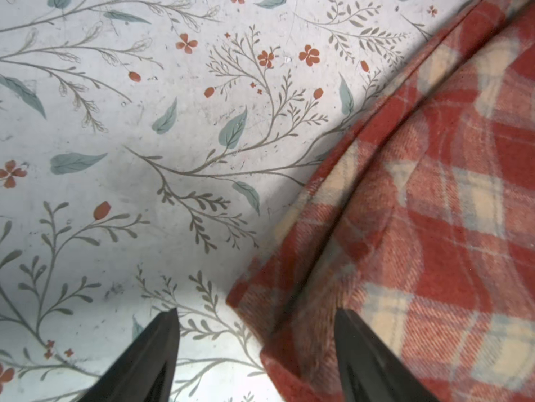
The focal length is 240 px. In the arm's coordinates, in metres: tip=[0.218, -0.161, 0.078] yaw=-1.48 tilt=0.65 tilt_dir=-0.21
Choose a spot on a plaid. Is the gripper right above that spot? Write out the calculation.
Plaid: at (437, 231)
Where the gripper would land: (231, 283)
Offset right in the image: about 0.131 m
Offset up in the image: about 0.030 m
Image right, in the arm's axes = (cos(yaw), sin(yaw)) = (cos(-1.48), sin(-1.48)) = (0.091, -0.996)
Image up, in the arm's axes = (-sin(yaw), cos(yaw)) = (0.996, 0.091)
Move = offset right * image right + offset up * image up = 0.131 * (0.091, -0.996) + 0.030 * (0.996, 0.091) = (0.042, -0.128) m
New position = tip + move = (0.218, -0.161) + (0.042, -0.128) = (0.260, -0.289) m
Length of the move = sqrt(0.042^2 + (-0.128)^2) = 0.135 m
Lined up (within 0.02 m)? 0.135 >= 0.02, so no
